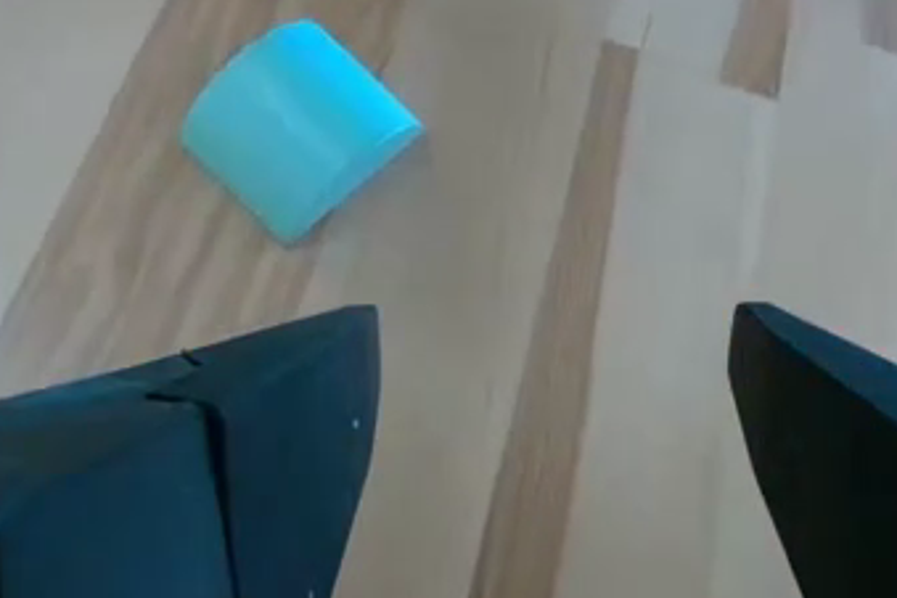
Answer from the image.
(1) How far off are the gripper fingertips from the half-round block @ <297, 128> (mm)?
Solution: 71
